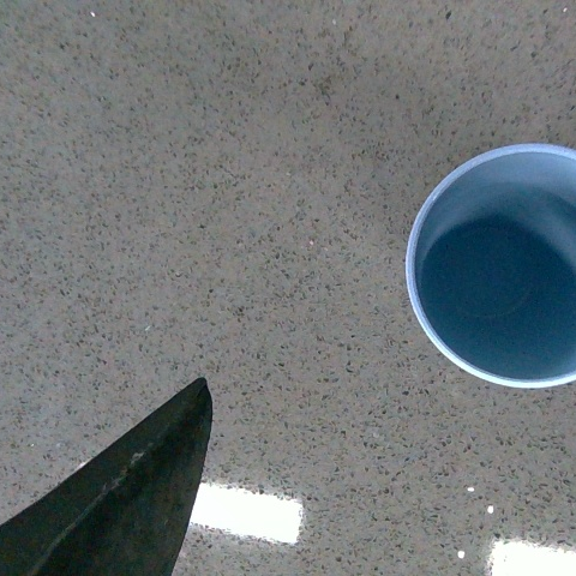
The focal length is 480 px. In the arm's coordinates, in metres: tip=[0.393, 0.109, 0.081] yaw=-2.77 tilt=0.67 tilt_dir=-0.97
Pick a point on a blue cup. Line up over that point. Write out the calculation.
Blue cup: at (532, 258)
Going straight down, the gripper lands at: (422, 371)
Error right in the image ≈ 0.057 m
Error up in the image ≈ 0.058 m
Image right, in the arm's axes = (cos(yaw), sin(yaw)) = (cos(-2.77), sin(-2.77)) = (-0.932, -0.363)
Image up, in the arm's axes = (-sin(yaw), cos(yaw)) = (0.363, -0.932)
Move = error right * image right + error up * image up = 0.057 * (-0.932, -0.363) + 0.058 * (0.363, -0.932) = (-0.032, -0.075) m
Target = tip + move = (0.393, 0.109) + (-0.032, -0.075) = (0.361, 0.034) m
Length of the move = sqrt((-0.032)^2 + (-0.075)^2) = 0.082 m
Lined up to begin with (within 0.02 m)? 0.082 >= 0.02, so no
